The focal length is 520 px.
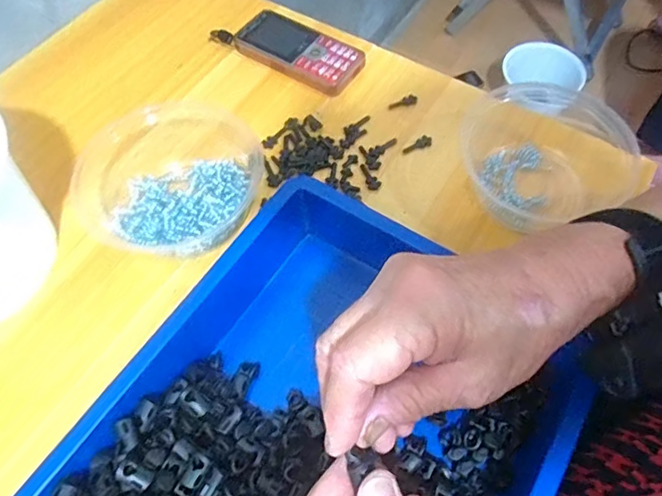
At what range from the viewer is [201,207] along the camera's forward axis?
42.5cm

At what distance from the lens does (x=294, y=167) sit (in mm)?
466

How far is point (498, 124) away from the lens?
472 millimetres

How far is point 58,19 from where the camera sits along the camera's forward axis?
22.48 inches

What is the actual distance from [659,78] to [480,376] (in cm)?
130.0

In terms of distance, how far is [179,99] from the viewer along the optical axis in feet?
1.794

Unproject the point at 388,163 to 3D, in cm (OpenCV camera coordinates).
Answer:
(5.3, -7.7, 46.4)

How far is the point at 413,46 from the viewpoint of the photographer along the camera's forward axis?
126.8 centimetres

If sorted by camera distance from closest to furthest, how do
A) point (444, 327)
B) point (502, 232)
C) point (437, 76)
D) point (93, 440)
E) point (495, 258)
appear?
1. point (444, 327)
2. point (495, 258)
3. point (93, 440)
4. point (502, 232)
5. point (437, 76)

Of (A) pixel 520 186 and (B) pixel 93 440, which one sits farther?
(A) pixel 520 186

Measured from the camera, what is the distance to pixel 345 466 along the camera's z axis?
0.246 m

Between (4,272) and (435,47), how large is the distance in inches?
44.86

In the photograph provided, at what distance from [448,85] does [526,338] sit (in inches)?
13.90

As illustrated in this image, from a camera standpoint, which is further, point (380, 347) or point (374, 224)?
point (374, 224)

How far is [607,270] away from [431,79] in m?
0.328

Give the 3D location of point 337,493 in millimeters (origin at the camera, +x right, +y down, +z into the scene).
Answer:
(3, 113, 241)

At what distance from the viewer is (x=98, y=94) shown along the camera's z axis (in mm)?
548

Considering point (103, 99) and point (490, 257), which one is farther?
point (103, 99)

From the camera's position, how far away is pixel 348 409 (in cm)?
22.3

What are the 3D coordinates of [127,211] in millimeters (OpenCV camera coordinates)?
(-161, -30, 428)

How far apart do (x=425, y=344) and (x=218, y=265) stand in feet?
0.790

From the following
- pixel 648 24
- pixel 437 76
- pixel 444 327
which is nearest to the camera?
pixel 444 327

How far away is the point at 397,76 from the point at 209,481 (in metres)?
0.395
